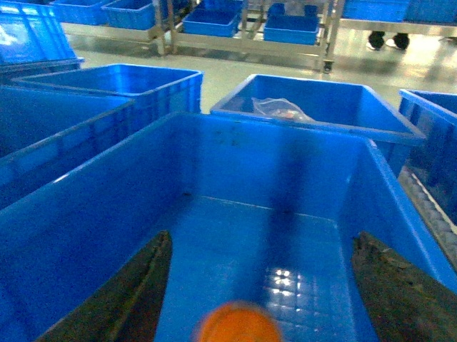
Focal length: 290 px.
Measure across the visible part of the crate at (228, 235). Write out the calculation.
Actual size ≈ 27.7 cm
Edges: (228, 117), (228, 300)
Size in pixels = 300 - 117 = 183 px
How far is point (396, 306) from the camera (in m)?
0.08
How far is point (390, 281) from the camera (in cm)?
7.8
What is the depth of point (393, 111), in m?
0.59
